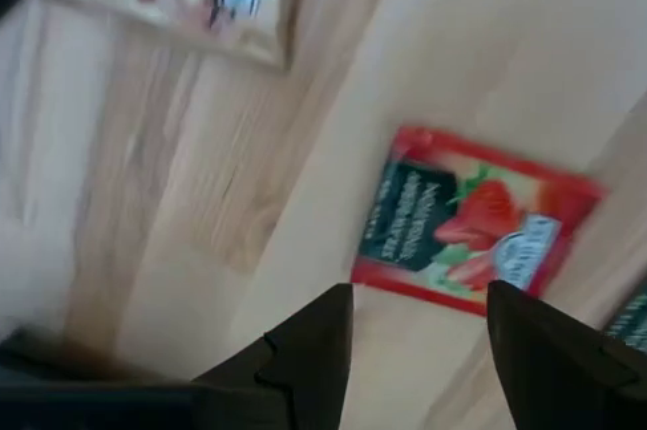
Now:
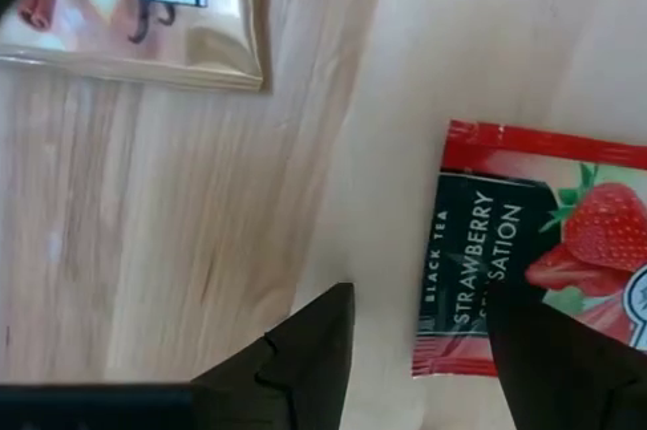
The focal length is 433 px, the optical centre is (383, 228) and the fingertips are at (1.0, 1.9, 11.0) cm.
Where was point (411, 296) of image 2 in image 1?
[354, 229]
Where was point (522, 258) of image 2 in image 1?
[435, 221]
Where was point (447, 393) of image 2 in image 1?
[371, 295]
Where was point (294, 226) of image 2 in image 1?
[289, 167]
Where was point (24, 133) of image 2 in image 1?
[122, 68]
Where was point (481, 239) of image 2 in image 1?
[409, 203]
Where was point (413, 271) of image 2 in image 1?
[359, 213]
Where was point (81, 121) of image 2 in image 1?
[160, 68]
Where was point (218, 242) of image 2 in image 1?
[239, 162]
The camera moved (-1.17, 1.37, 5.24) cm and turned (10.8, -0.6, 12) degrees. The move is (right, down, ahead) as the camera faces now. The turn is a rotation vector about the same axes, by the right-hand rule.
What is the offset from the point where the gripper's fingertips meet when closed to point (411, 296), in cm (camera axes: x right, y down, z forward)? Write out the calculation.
Match in image 1: (354, 229)
Lens distortion: small
Without the rotation = (354, 229) rotated by (-10.8, 0.6, -12) degrees = (368, 317)
Shift in x = 368 - 411 = -43 px
Pixels from centre = 368 - 383 = -15 px
Depth = (focal length * move right - pixels from centre * move ahead) / shift = (433 * (-1.17) - (-15) * 5.24) / (-43) = (-506.61 - (-78.6)) / (-43) = -428.01 / (-43) = 10.0 cm
Right of the camera = (x - centre x) * depth / focal length = (411 - 383) * 10.0 / 433 = 0.6 cm
Down from the camera = (y - centre y) * depth / focal length = (296 - 228) * 10.0 / 433 = 1.6 cm
Offset = (right, down, depth) - fingertips = (0.6, 1.6, 10.0) - (1.0, 1.9, 11.0) = (-0.4, -0.3, -1.0) cm
If I closed now, would that point be between the fingertips? yes
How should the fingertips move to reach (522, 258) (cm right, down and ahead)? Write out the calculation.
Match in image 1: (435, 221)
Lens distortion: small
Without the rotation = (435, 221) rotated by (-10.8, 0.6, -12) degrees = (446, 291)
Shift in x = 446 - 522 = -76 px
Pixels from centre = 446 - 383 = 63 px
Depth = (focal length * move right - pixels from centre * move ahead) / shift = (433 * (-1.17) - 63 * 5.24) / (-76) = (-506.61 - 330.12) / (-76) = -836.73 / (-76) = 11.0 cm
Right of the camera = (x - centre x) * depth / focal length = (522 - 383) * 11.0 / 433 = 3.5 cm
Down from the camera = (y - centre y) * depth / focal length = (258 - 228) * 11.0 / 433 = 0.8 cm
Offset = (right, down, depth) - fingertips = (3.5, 0.8, 11.0) - (1.0, 1.9, 11.0) = (2.5, -1.1, 0.0) cm
If I closed now, would that point be between the fingertips? maybe
